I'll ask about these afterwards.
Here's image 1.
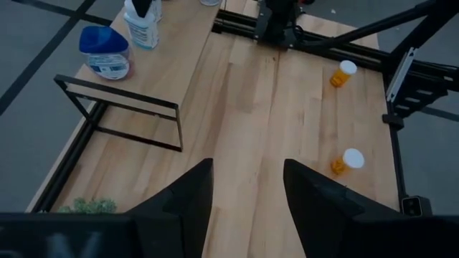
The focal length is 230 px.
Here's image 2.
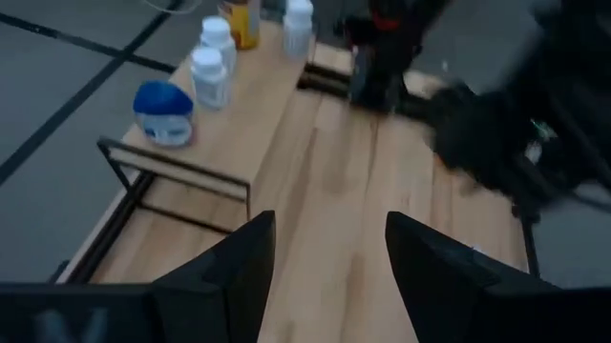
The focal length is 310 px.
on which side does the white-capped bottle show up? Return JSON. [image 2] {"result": "left"}
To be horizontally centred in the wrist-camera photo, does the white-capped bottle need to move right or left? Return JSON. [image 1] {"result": "right"}
